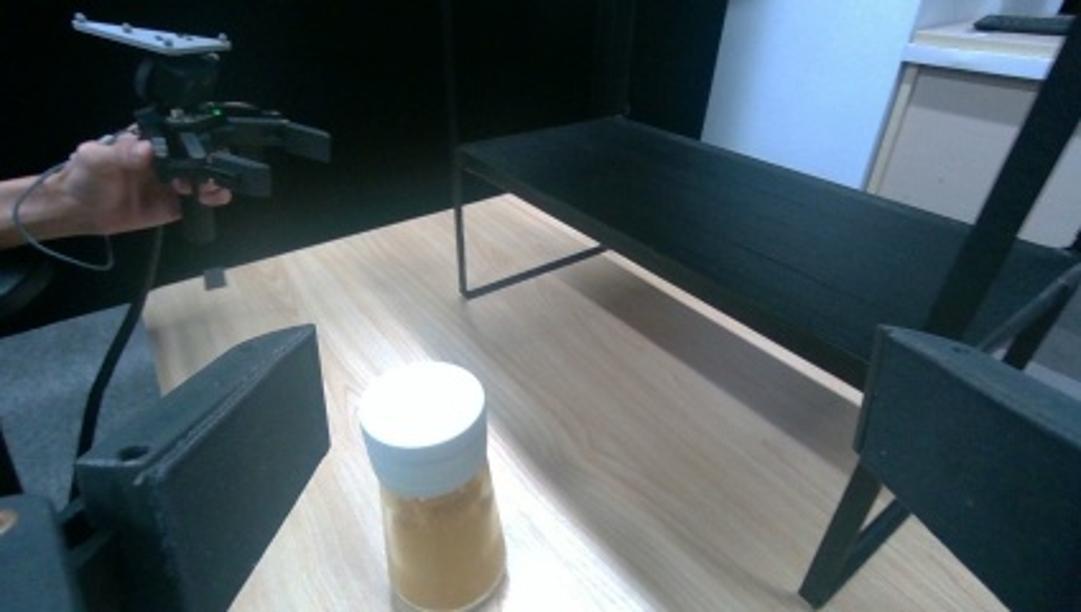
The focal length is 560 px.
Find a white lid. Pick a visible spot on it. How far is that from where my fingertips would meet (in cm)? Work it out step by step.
Where the fingertips would meet: at (583, 348), depth ~ 11.2 cm
White lid: at (421, 401), depth ~ 29.4 cm
Ahead = object depth - fingertip depth = 29.4 - 11.2 = 18.2 cm
Right of the fingertips ~ -7.1 cm
Down from the fingertips ~ 4.1 cm
Distance = sqrt(ahead**2 + right**2 + down**2) = sqrt(18.2**2 + (-7.1)**2 + 4.1**2) = 20.0 cm
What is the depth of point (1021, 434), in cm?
6.4
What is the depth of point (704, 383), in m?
0.55
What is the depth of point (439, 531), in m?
0.31
